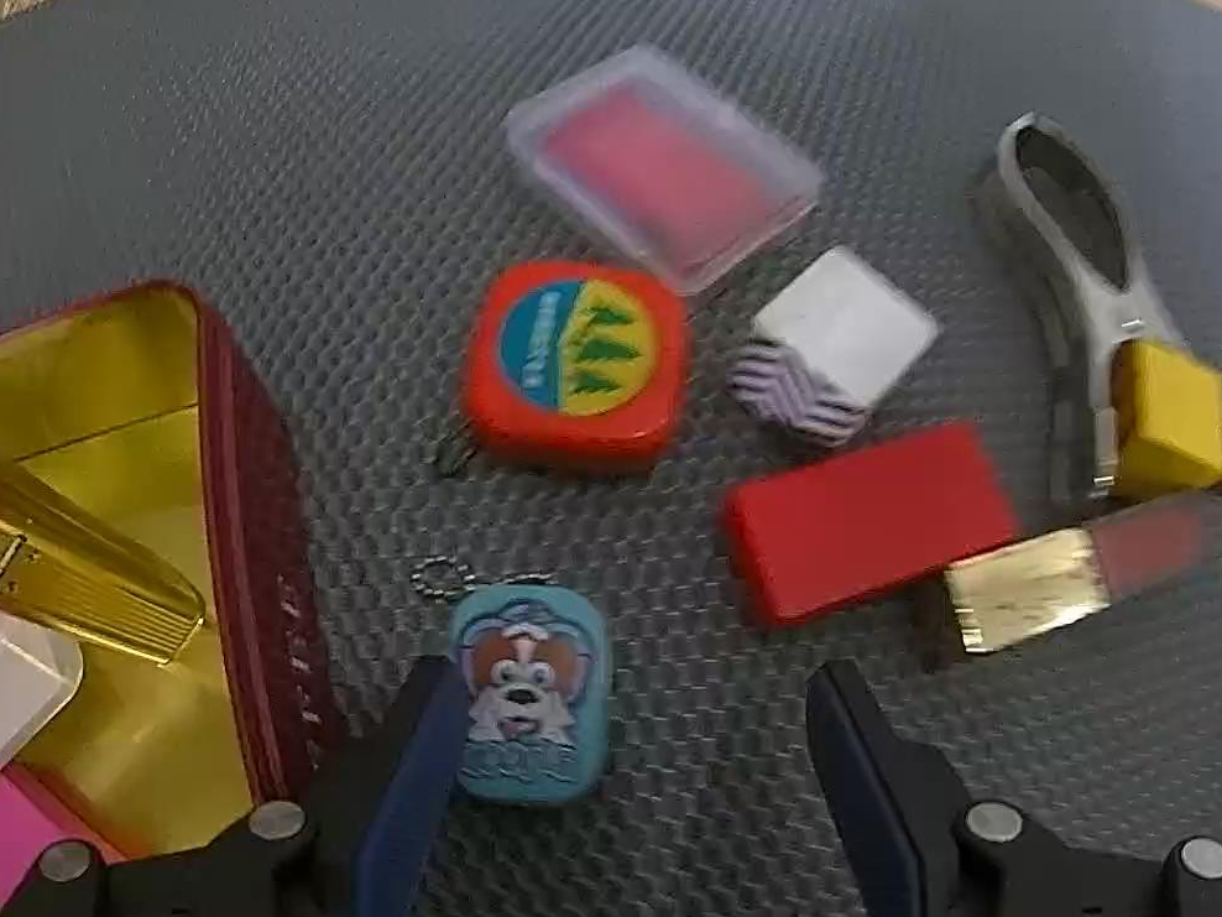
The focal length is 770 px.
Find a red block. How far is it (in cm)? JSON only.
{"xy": [865, 537], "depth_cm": 15.1}
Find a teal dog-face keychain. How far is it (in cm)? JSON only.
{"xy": [531, 694], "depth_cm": 12.7}
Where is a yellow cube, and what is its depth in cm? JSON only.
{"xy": [1174, 413], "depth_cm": 15.0}
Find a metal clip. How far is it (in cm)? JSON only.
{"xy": [1069, 259], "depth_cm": 18.0}
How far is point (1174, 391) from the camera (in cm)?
15.3
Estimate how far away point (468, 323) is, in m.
0.18
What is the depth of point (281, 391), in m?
0.17
